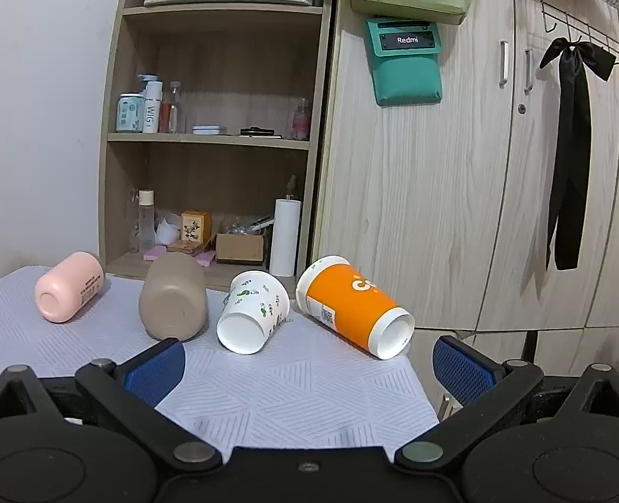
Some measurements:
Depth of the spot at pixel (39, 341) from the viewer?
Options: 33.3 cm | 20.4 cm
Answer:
33.3 cm
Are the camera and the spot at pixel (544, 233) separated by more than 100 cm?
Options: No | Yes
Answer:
No
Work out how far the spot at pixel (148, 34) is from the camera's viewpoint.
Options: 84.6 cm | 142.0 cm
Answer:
84.6 cm
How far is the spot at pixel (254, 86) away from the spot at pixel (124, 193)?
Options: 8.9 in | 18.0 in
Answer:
18.0 in
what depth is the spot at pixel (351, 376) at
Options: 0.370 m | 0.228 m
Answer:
0.370 m
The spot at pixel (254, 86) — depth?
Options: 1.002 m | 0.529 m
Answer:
1.002 m
